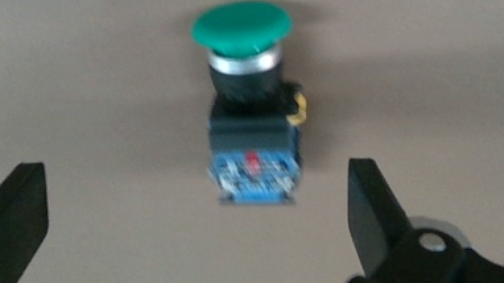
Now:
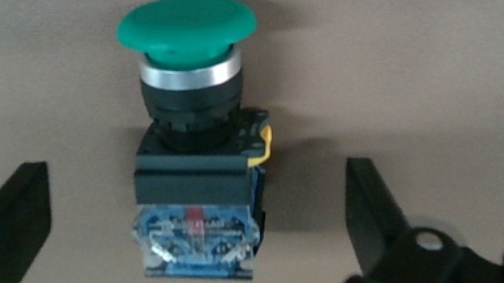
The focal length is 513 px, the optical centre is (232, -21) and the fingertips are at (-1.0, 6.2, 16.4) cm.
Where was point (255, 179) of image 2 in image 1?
[294, 134]
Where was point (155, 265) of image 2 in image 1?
[225, 196]
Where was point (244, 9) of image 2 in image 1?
[282, 13]
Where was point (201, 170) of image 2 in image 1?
[255, 128]
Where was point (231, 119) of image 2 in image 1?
[276, 91]
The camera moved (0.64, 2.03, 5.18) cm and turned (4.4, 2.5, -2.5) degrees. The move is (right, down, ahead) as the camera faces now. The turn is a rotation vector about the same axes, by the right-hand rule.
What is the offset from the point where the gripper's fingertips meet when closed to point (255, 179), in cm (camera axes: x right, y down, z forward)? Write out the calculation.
Match in image 1: (294, 134)
Lens distortion: small
Without the rotation = (294, 134) rotated by (-4.4, -2.5, 2.5) degrees = (265, 180)
Parallax in x = 265 − 255 = 10 px
Pixels from centre = 265 − 232 = 33 px
Depth = (focal length × move right − pixels from centre × move ahead) ÷ parallax = (513 × 0.64 − 33 × 5.18) ÷ 10 = (328.32 − 170.94) ÷ 10 = 157.38 ÷ 10 = 15.7 cm
Right of the camera = (x − centre x) × depth ÷ focal length = (255 − 232) × 15.7 ÷ 513 = 0.7 cm
Down from the camera = (y − centre y) × depth ÷ focal length = (179 − (-21)) × 15.7 ÷ 513 = 6.1 cm
Offset = (right, down, depth) − fingertips = (0.7, 6.1, 15.7) − (-1.0, 6.2, 16.4) = (1.7, -0.1, -0.7) cm
Between the fingers? yes
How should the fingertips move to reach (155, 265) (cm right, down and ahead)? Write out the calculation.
Match in image 1: (225, 196)
Lens distortion: small
Without the rotation = (225, 196) rotated by (-4.4, -2.5, 2.5) degrees = (191, 244)
Parallax in x = 191 − 155 = 36 px
Pixels from centre = 191 − 232 = -41 px
Depth = (focal length × move right − pixels from centre × move ahead) ÷ parallax = (513 × 0.64 − (-41) × 5.18) ÷ 36 = (328.32 − (-212.38)) ÷ 36 = 540.7 ÷ 36 = 15.0 cm
Right of the camera = (x − centre x) × depth ÷ focal length = (155 − 232) × 15.0 ÷ 513 = -2.3 cm
Down from the camera = (y − centre y) × depth ÷ focal length = (265 − (-21)) × 15.0 ÷ 513 = 8.4 cm
Offset = (right, down, depth) − fingertips = (-2.3, 8.4, 15.0) − (-1.0, 6.2, 16.4) = (-1.3, 2.2, -1.4) cm
Between the fingers? no
